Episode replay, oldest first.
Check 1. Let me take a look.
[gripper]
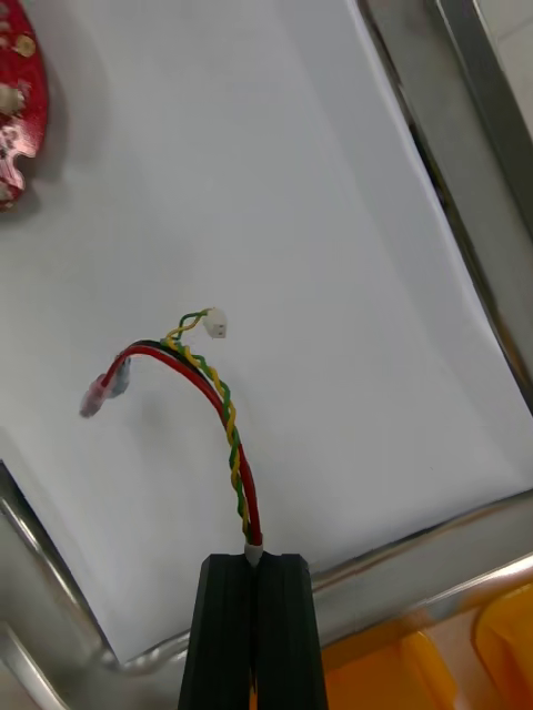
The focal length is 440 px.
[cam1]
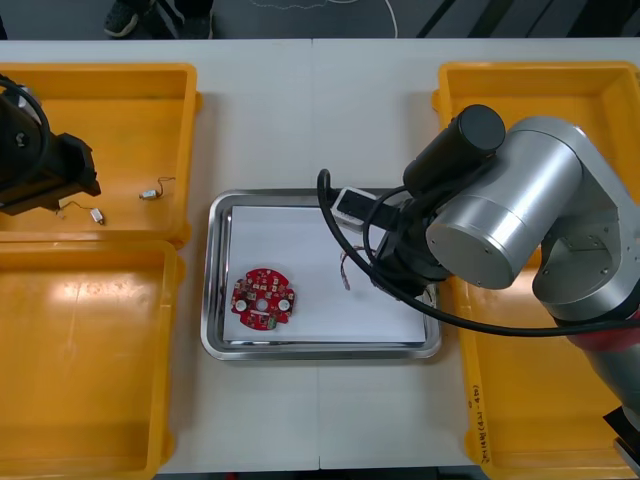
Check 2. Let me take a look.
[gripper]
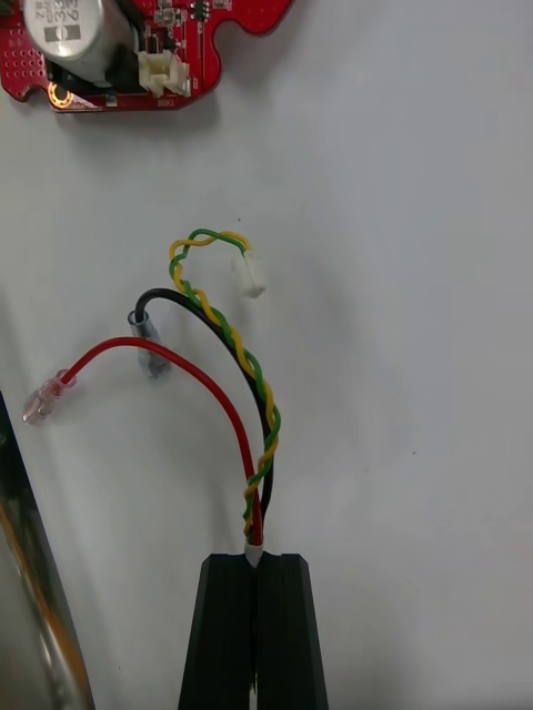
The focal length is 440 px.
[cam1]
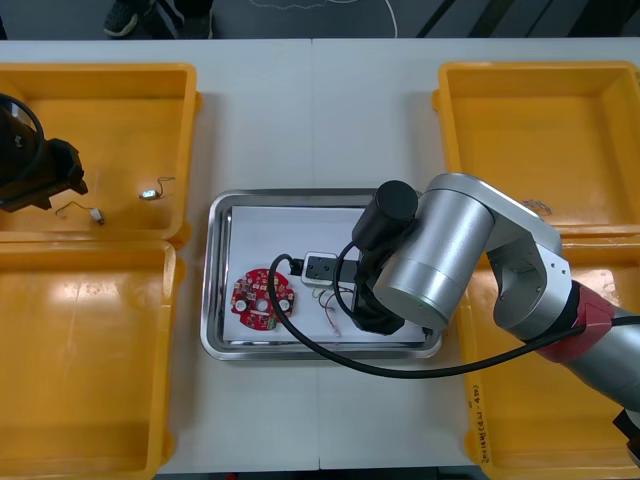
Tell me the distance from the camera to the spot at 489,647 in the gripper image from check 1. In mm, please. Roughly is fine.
It's 199 millimetres away.

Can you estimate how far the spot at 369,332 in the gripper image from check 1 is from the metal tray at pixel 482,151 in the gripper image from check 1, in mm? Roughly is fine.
They're about 74 millimetres apart.

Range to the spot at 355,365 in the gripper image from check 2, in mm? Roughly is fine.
Somewhere near 117 millimetres.

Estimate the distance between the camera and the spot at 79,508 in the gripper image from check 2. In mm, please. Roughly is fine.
Close to 130 millimetres.

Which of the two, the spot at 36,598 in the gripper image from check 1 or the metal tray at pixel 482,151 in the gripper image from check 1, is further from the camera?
The spot at 36,598 in the gripper image from check 1 is further.

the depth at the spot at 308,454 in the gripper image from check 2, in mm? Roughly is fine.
The spot at 308,454 in the gripper image from check 2 sits about 123 millimetres away.

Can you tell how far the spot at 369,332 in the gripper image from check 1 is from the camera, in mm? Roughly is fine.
178 millimetres, roughly.

